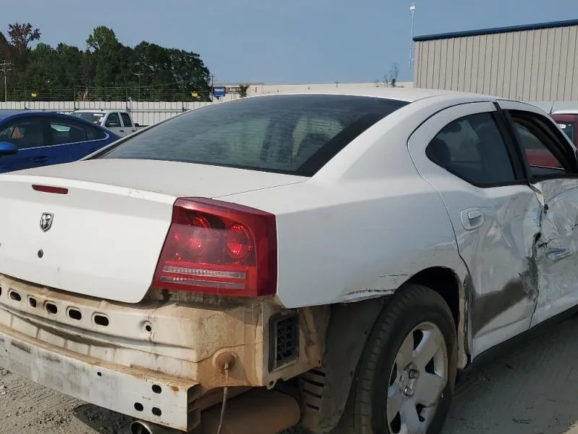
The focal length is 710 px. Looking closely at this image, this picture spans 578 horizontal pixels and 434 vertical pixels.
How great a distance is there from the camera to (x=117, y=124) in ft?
80.6

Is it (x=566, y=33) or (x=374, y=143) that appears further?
(x=566, y=33)

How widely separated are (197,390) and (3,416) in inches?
69.7

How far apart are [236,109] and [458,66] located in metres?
26.4

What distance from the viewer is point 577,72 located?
86.7 feet

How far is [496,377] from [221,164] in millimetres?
2337

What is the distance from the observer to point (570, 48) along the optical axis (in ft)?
86.7

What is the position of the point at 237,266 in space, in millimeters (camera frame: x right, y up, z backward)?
(-171, -163, -2328)

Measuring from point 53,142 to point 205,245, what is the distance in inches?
322

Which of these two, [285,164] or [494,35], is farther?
[494,35]

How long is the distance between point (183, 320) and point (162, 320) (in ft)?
0.25

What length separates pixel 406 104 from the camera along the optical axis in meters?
3.42

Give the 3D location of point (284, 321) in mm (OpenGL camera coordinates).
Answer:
(-17, -364, -2459)

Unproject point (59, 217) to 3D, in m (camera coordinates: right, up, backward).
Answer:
(-0.88, 0.00, -2.72)

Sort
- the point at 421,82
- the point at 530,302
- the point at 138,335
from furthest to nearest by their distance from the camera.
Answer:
the point at 421,82
the point at 530,302
the point at 138,335

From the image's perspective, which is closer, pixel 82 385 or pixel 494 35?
pixel 82 385

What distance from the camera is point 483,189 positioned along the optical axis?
3546 mm

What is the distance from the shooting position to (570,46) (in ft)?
86.8

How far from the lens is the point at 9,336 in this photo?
2822 millimetres

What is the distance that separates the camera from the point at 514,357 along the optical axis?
465 centimetres

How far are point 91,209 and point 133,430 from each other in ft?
2.68

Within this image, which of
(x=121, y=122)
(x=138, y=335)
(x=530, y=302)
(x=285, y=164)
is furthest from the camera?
(x=121, y=122)

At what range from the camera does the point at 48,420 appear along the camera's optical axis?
11.7 ft
